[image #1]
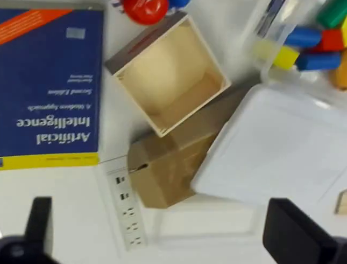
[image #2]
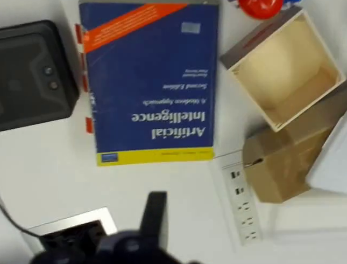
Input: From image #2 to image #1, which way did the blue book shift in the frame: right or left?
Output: left
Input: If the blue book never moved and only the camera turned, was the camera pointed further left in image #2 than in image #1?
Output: yes
